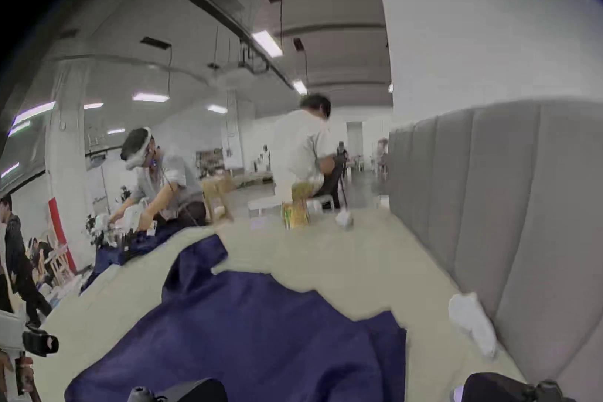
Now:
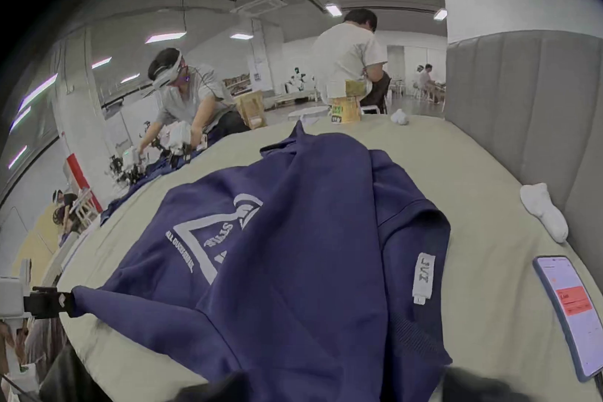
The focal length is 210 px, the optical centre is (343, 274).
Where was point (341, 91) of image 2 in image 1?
[288, 197]
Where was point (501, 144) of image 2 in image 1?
[436, 242]
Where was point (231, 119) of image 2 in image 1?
[194, 211]
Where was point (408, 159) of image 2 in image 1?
[339, 283]
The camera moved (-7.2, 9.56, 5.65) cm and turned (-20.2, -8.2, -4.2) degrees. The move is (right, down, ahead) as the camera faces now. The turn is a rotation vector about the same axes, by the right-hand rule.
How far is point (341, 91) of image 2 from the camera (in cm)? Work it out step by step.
Match in image 1: (288, 197)
Lens distortion: too large to triangulate
Depth ≈ 55.6 cm
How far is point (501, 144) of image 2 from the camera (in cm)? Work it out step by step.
Match in image 1: (436, 242)
Lens distortion: too large to triangulate
Depth ≈ 35.8 cm
